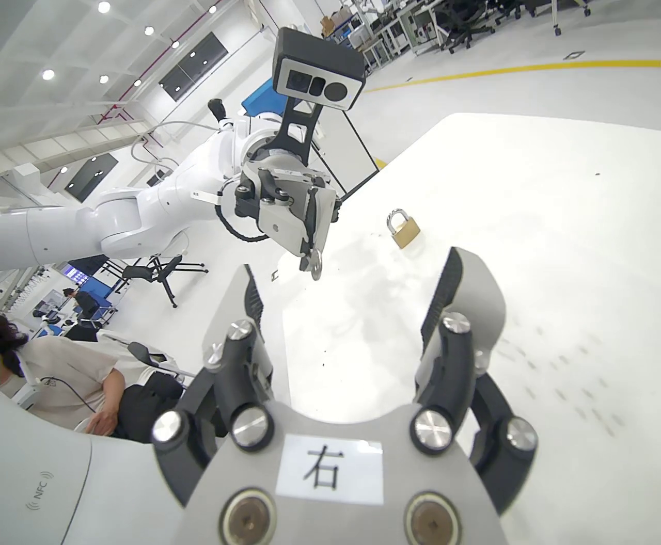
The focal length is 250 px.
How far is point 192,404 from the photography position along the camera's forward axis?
2.85 inches

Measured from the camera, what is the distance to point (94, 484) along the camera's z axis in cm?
23.4

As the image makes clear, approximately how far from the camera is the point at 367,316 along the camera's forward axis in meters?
0.355

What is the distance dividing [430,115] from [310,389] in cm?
285.2

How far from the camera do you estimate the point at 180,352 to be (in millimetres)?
2539

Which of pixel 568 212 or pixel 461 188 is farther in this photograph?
pixel 461 188

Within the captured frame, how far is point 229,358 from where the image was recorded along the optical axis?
0.254 ft

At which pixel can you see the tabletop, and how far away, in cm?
(517,181), 33.5 cm

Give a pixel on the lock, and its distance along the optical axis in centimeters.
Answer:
(403,230), 38.6 centimeters

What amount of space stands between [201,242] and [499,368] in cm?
523.2

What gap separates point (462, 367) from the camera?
71 mm

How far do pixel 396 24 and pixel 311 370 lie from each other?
6196 millimetres

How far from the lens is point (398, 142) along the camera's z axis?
2.426 m

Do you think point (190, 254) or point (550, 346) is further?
point (190, 254)

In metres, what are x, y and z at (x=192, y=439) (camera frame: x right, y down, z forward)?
(-0.040, 0.049, 0.064)

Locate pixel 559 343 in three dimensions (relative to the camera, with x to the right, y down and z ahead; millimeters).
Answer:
(188, 68, 198)

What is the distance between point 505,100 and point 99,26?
5449 mm

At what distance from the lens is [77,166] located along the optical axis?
4.616 m

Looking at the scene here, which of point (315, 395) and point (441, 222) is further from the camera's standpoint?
point (441, 222)
